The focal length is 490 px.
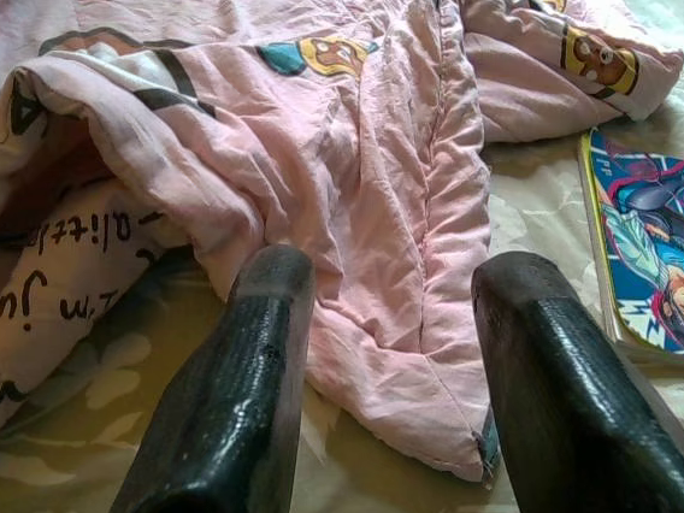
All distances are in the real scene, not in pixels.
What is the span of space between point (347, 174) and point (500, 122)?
0.528 feet

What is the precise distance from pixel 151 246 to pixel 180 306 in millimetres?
40

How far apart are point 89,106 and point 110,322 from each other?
12.8 centimetres

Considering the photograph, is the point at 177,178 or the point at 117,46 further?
the point at 117,46

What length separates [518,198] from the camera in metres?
0.40

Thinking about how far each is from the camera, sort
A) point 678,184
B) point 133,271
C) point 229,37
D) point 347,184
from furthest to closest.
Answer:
point 229,37 > point 678,184 > point 347,184 > point 133,271

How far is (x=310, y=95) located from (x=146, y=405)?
23.0cm

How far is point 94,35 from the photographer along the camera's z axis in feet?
1.47

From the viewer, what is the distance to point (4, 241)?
0.814 ft

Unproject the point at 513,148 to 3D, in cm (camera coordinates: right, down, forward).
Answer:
(15.3, -9.7, 43.1)

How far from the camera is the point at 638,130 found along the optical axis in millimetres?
456

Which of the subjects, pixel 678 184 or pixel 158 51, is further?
pixel 678 184

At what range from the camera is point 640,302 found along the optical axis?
319 millimetres

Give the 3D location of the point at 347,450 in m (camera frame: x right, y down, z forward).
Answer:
(0.003, 0.103, 0.261)

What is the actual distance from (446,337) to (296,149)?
141 millimetres

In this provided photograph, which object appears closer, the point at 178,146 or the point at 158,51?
the point at 178,146

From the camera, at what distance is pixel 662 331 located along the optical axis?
12.09 inches

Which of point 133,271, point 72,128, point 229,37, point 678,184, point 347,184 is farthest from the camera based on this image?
point 229,37

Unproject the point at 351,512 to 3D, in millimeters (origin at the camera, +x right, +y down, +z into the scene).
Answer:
(5, 130, 250)

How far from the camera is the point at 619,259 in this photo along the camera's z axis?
34.2 centimetres

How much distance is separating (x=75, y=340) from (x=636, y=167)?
443 mm

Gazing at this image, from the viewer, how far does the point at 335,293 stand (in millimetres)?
300

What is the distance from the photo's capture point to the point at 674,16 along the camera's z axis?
2.091 ft
